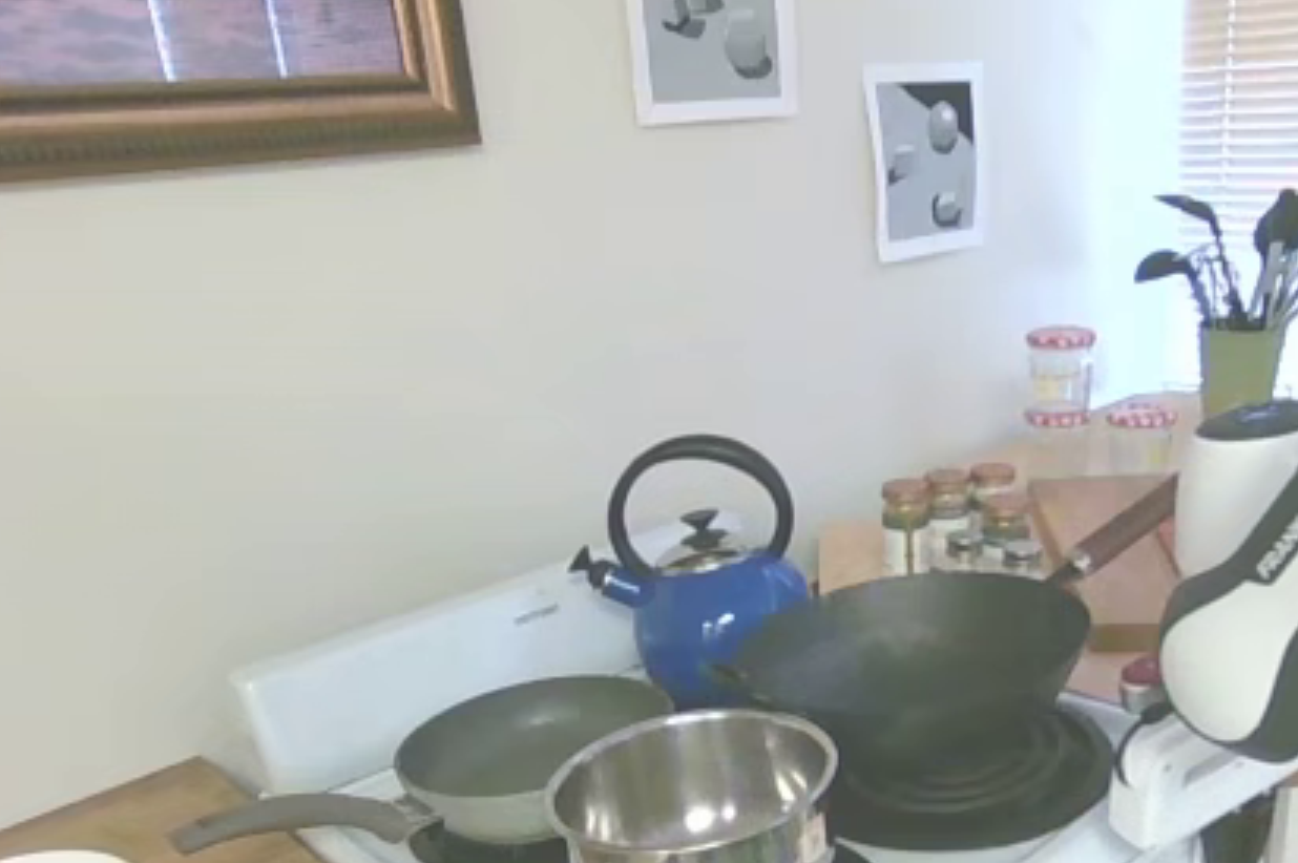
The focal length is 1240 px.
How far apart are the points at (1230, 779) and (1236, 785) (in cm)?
0.9
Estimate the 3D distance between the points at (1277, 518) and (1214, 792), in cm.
26.5
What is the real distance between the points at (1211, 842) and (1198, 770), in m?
0.099
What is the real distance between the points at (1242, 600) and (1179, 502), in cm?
14.4
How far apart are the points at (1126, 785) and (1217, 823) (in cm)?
10.2
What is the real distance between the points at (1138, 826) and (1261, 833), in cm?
12.9
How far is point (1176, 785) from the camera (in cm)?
73.8
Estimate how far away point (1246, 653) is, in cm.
57.2
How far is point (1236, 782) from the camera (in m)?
0.768
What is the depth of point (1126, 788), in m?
0.741
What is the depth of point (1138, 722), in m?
0.721
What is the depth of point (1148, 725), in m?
0.723
